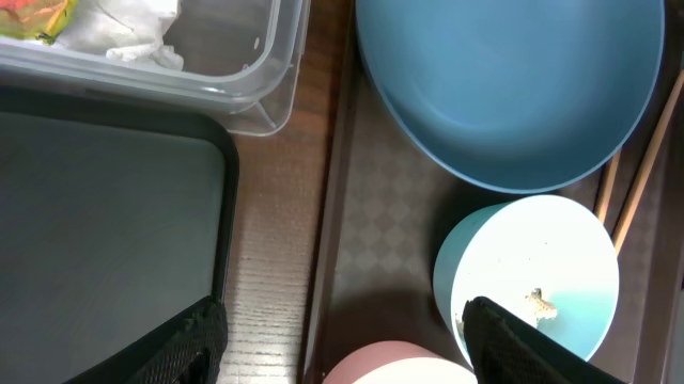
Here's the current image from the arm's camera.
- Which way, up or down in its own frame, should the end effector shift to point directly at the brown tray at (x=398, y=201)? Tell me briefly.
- The gripper should go down.
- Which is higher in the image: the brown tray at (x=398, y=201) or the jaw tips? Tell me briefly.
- In the image, the brown tray at (x=398, y=201) appears higher than the jaw tips.
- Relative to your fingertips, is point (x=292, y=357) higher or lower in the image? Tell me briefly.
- In the image, point (x=292, y=357) appears lower than the fingertips.
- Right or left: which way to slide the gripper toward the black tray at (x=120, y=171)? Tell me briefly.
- Confirmed: left.
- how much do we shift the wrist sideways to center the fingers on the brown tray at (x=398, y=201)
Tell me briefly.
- For the brown tray at (x=398, y=201): 0.036 m to the right.
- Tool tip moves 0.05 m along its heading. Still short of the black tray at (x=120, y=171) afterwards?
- Yes
